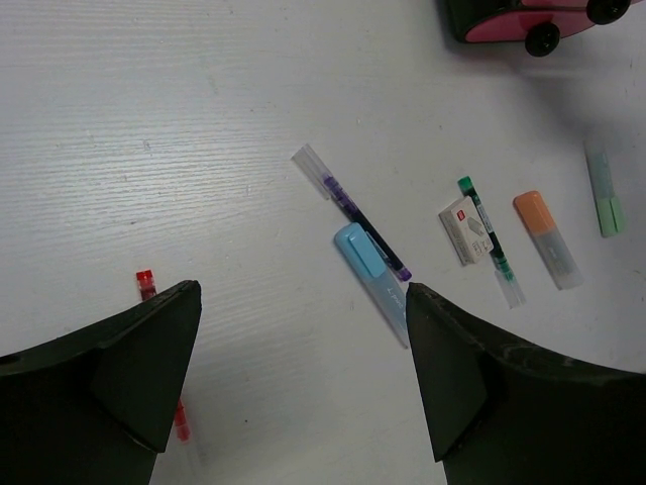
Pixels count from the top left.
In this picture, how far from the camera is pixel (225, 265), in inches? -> 11.0 in
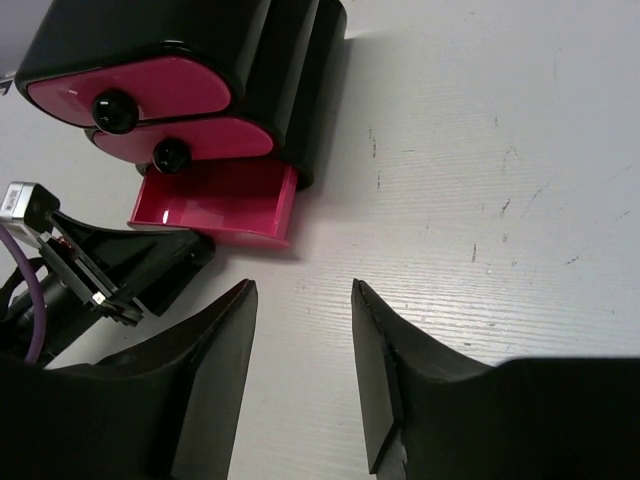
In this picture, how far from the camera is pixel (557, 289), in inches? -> 10.5 in
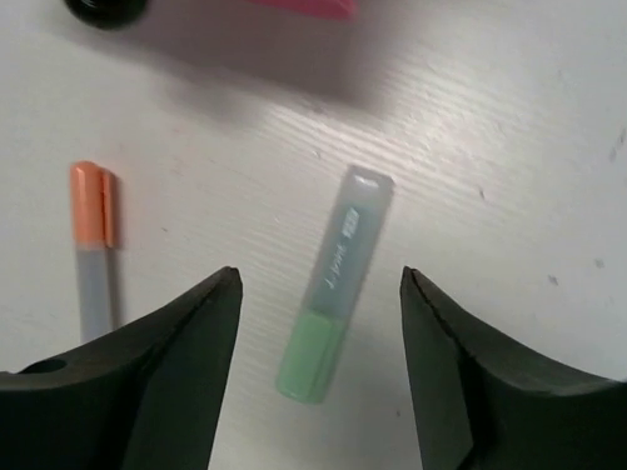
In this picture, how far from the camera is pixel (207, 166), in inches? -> 10.2 in
